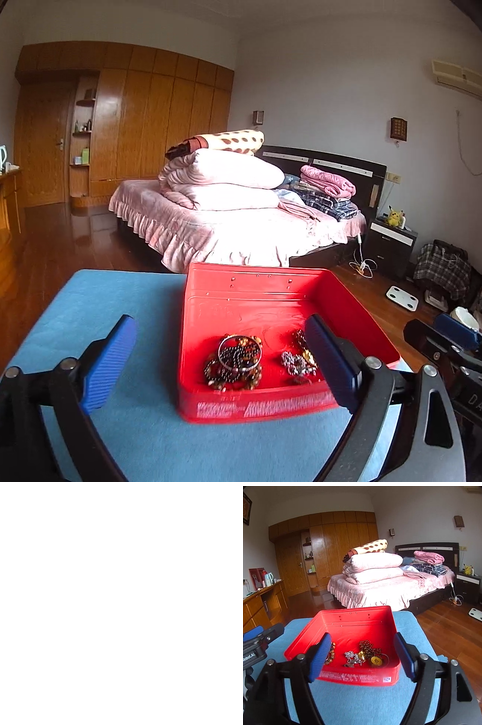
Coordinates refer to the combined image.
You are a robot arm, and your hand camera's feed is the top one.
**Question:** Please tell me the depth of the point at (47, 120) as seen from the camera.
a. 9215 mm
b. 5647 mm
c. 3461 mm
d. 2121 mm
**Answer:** d

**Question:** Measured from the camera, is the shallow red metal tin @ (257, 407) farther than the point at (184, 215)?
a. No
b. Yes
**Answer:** a

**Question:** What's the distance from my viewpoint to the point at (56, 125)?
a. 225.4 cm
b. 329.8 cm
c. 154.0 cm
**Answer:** a

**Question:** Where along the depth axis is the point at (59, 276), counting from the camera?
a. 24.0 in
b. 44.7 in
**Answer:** b

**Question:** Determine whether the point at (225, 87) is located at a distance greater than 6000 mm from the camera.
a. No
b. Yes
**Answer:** a

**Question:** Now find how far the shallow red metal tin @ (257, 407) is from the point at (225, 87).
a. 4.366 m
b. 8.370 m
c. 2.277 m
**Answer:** a

